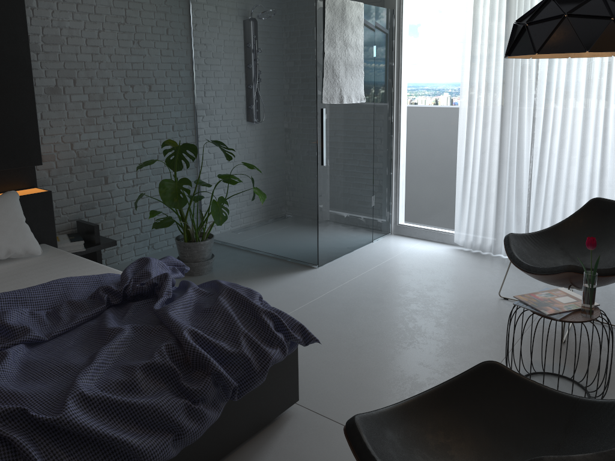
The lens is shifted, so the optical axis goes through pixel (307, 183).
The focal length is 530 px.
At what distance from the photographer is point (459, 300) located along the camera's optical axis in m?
3.60

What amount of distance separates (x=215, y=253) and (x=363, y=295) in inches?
60.7

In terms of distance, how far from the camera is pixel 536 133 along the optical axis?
416 cm

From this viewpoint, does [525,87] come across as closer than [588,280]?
No

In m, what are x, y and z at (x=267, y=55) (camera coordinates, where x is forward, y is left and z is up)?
(4.24, 0.32, 1.02)

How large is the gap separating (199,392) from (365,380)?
1.15 m

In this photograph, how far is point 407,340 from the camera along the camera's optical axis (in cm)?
306

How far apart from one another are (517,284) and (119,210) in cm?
316

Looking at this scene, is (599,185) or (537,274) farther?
(599,185)

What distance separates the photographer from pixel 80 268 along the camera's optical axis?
10.0 feet

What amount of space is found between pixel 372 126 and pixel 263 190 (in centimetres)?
111

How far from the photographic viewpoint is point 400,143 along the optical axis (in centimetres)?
499

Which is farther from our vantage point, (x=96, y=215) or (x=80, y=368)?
(x=96, y=215)

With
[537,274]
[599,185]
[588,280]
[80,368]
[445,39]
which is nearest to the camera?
[80,368]

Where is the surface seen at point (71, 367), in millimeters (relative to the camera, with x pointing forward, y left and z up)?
(1788, 796, -620)

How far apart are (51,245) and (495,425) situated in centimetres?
305

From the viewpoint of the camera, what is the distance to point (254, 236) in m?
4.66

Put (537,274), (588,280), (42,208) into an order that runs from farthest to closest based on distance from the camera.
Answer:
(42,208), (537,274), (588,280)

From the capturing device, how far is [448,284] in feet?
12.7

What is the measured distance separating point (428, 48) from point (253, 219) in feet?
7.14

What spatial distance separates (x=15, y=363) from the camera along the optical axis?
1.86 m

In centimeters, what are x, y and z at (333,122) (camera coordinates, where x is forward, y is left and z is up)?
(421, -21, 48)

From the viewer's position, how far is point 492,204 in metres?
4.48
